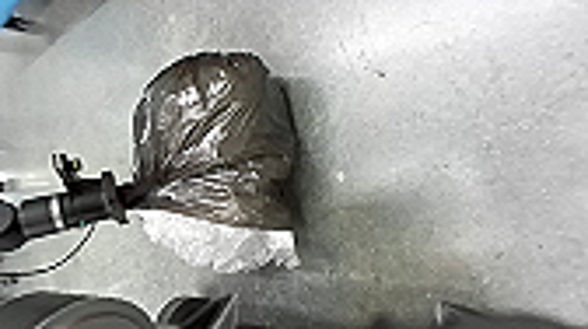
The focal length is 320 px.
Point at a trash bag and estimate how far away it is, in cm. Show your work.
Pixel: (215, 141)
Edges: (213, 54), (213, 218)
Apparent span = 218 − 54 = 164 px
Real span ≈ 23.3 cm
Depth = focal length × real span / apparent span = 320 × 23.3 / 164 = 45.5 cm
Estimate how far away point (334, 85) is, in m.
0.53
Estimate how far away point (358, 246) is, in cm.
52.3
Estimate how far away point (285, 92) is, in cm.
58.4
